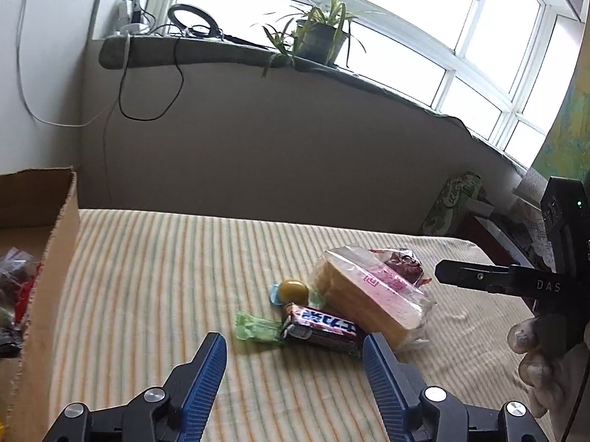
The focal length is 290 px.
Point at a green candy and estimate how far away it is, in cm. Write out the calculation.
Pixel: (256, 327)
Opposite edges: (234, 325), (279, 332)
Apparent size = √((279 - 234)² + (332 - 325)²) = 46 px
Real size ≈ 3.6 cm
Distance from the camera = focal length · real size / apparent size = 290 · 3.6 / 46 = 22.7 cm
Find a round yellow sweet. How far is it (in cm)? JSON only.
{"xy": [292, 288], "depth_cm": 25.0}
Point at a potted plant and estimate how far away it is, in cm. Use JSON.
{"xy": [319, 35], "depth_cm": 51.3}
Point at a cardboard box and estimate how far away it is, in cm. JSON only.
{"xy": [60, 252], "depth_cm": 17.0}
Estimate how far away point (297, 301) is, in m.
0.25
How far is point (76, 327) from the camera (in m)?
0.17
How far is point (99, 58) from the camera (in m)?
0.39
